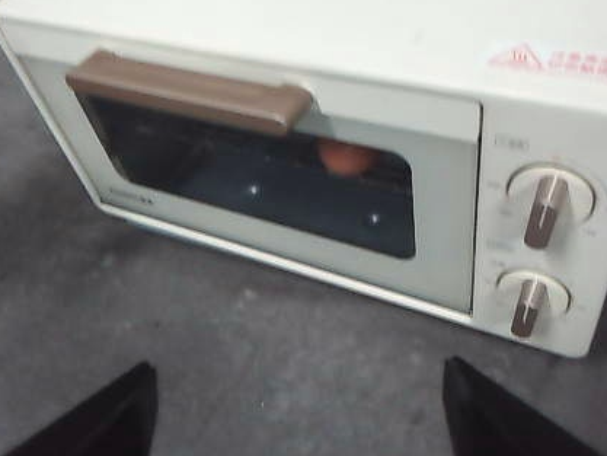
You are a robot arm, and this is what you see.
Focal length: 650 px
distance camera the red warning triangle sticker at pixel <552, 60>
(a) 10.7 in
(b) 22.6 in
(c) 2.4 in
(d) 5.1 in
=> (a) 10.7 in
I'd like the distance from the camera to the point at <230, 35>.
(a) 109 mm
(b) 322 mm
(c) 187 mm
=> (b) 322 mm
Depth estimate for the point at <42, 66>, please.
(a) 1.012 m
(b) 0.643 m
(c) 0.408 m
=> (c) 0.408 m
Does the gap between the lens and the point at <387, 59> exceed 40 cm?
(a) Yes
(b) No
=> (b) No
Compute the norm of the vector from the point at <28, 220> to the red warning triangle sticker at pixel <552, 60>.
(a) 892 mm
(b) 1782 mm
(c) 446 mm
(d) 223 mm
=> (c) 446 mm
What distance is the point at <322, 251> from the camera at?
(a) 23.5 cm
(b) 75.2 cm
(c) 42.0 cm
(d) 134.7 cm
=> (c) 42.0 cm
